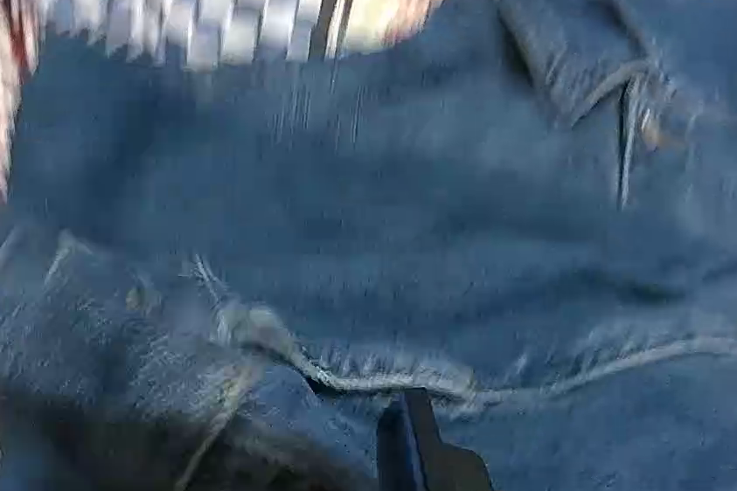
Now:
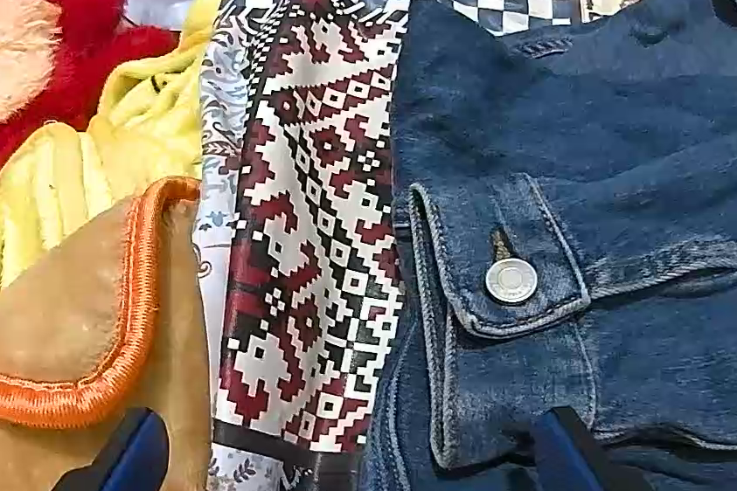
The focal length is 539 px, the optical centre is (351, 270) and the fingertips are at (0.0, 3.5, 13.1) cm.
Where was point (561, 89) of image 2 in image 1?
[240, 151]
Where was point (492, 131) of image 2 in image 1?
[120, 202]
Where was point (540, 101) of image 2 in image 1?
[203, 166]
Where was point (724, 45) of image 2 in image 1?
[497, 115]
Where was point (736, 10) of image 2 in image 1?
[529, 73]
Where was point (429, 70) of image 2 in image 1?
[40, 119]
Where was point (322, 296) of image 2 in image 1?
out of view
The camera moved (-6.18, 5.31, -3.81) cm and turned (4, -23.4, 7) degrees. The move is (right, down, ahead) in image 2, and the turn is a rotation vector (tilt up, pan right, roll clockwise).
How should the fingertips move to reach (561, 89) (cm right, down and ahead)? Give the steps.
Match in image 1: (240, 151)
Lens distortion: too large to triangulate
Depth: about 22.1 cm
Right of the camera: about 9.5 cm
Down from the camera: about -8.2 cm
From the fingertips = (right, down, depth) - fingertips = (9.5, -8.2, 22.1) - (0.0, 3.5, 13.1) = (9.5, -11.7, 9.0) cm
Between the fingers? no
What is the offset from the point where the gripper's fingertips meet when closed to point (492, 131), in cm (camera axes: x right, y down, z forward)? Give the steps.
Match in image 1: (120, 202)
Lens distortion: too large to triangulate
Depth: about 20.5 cm
Right of the camera: about 5.6 cm
Down from the camera: about -5.6 cm
From the fingertips = (right, down, depth) - fingertips = (5.6, -5.6, 20.5) - (0.0, 3.5, 13.1) = (5.6, -9.1, 7.4) cm
Between the fingers? no
